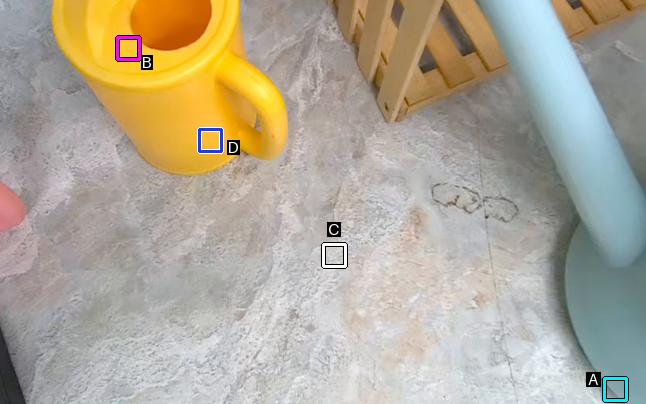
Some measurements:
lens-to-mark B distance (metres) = 0.218
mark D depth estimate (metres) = 0.284
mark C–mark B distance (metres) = 0.173
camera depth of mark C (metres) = 0.314
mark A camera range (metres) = 0.289
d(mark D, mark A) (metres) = 0.274
